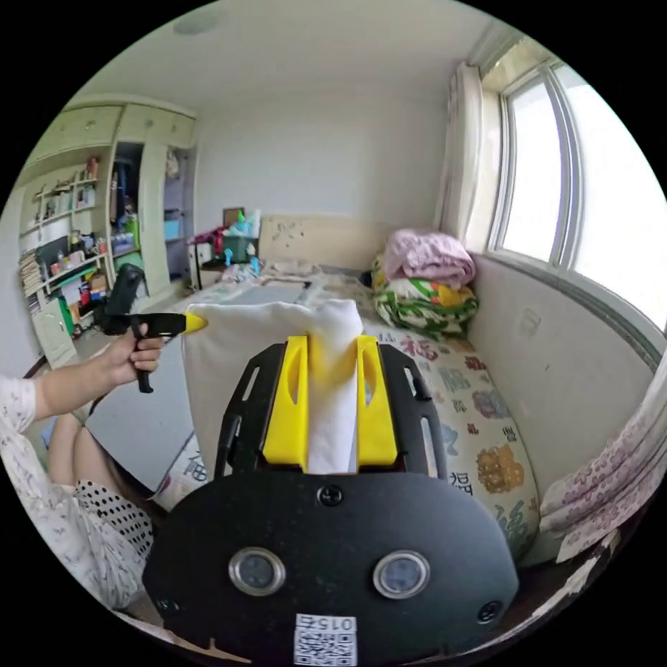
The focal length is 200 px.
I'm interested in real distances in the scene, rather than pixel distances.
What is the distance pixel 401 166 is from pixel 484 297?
216.2 centimetres

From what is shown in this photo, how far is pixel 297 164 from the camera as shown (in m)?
2.349

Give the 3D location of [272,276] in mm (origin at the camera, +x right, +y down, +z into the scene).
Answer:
(-758, -711, 2402)

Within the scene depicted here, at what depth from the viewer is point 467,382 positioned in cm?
105.3

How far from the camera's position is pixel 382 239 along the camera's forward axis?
2.640m

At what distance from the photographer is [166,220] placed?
2.567 meters

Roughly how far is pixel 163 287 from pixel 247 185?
7.477 ft

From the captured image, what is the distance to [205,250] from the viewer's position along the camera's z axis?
2597 millimetres

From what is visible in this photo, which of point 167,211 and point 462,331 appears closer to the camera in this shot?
point 462,331

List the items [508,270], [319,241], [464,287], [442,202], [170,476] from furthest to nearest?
[319,241]
[442,202]
[464,287]
[508,270]
[170,476]

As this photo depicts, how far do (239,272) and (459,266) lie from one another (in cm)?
238.4

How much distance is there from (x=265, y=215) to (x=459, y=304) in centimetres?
286.1

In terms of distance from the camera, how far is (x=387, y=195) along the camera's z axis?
2.383 m

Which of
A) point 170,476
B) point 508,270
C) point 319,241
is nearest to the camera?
point 170,476

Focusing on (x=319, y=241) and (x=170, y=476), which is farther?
(x=319, y=241)

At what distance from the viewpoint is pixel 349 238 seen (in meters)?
2.711

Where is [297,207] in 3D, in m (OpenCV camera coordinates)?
(-0.518, -1.851, 2.652)

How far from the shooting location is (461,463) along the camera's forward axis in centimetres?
61.5

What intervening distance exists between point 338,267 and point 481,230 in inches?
75.95

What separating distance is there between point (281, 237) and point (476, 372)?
292.3cm

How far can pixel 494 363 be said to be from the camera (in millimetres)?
1094

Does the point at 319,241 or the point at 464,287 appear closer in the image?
the point at 464,287

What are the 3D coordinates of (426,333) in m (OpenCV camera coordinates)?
(0.752, -0.004, 1.549)
